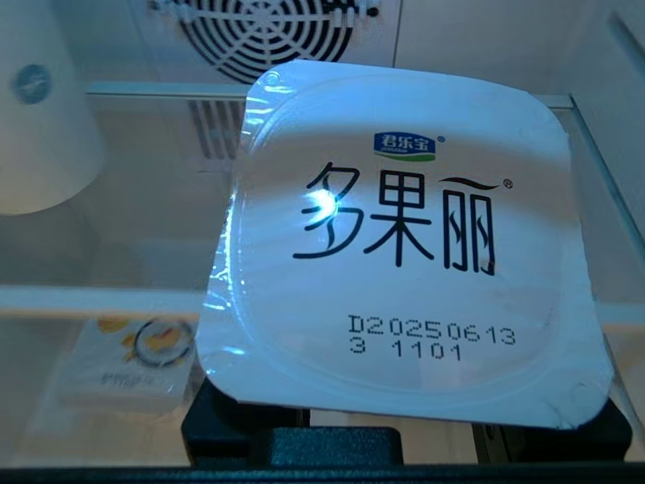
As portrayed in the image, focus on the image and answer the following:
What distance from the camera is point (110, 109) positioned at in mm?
342

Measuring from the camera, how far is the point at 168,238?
1.414 feet

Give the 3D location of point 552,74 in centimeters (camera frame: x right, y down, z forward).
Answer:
(18.7, -13.6, 34.5)

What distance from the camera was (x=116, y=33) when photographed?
33.4 centimetres

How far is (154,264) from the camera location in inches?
16.44

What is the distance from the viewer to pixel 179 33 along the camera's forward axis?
0.330 metres

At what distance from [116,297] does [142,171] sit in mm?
189

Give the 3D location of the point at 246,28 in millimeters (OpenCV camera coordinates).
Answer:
(-55, -157, 325)

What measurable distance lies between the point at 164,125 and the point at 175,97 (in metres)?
0.028

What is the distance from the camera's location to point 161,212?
1.362 ft

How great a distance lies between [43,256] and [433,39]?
13.55 inches

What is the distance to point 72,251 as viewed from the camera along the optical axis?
38.5cm

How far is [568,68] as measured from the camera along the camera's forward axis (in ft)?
1.101
